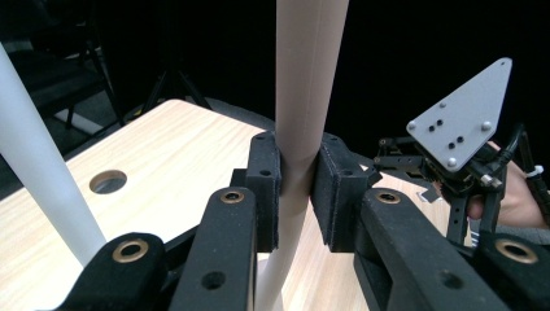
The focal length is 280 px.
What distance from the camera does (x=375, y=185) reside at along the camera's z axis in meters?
0.472

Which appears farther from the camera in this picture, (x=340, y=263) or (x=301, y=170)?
(x=340, y=263)

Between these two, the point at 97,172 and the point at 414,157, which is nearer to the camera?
the point at 414,157

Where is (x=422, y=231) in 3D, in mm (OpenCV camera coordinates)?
(32, 17, 61)

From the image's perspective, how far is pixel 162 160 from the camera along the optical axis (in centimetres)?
46.5

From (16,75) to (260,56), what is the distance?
127.7 centimetres

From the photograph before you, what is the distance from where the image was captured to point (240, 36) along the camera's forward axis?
1300 millimetres

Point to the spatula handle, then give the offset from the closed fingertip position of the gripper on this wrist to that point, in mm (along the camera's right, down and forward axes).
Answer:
[305,97], offset (-1, -18, -31)

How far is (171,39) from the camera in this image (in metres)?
1.322

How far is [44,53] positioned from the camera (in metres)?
1.138

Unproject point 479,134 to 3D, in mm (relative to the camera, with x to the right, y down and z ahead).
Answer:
(145, -15, 199)

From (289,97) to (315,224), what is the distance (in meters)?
0.344

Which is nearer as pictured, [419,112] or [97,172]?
[97,172]

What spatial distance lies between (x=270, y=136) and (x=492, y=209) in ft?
0.691

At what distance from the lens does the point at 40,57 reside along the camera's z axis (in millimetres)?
1110

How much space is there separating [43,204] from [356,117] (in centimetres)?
125.5

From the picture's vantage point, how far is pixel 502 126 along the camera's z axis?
3.428 feet

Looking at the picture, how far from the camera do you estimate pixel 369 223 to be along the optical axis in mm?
72
